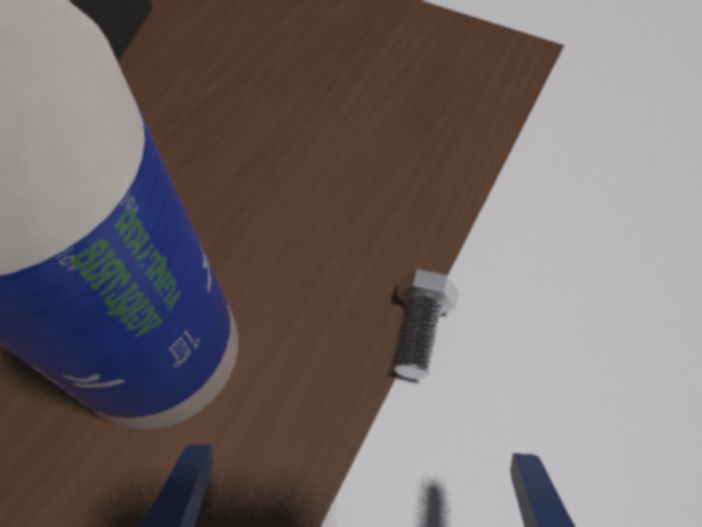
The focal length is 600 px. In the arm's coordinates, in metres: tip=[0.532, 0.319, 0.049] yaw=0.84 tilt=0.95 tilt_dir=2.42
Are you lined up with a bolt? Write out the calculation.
Bolt: pixel (422, 319)
Spot straight below the gripper: (362, 501)
Offset right in the image ≈ 0.020 m
Offset up in the image ≈ 0.057 m
Image right, in the arm's axes = (cos(yaw), sin(yaw)) = (cos(0.84), sin(0.84)) = (0.667, 0.745)
Image up, in the arm's axes = (-sin(yaw), cos(yaw)) = (-0.745, 0.667)
Move = offset right * image right + offset up * image up = 0.020 * (0.667, 0.745) + 0.057 * (-0.745, 0.667) = (-0.029, 0.053) m
Goal = tip + move = (0.532, 0.319) + (-0.029, 0.053) = (0.503, 0.372) m
Distance to move = sqrt((-0.029)^2 + 0.053^2) = 0.060 m
Lined up (within 0.02 m)? 0.060 >= 0.02, so no
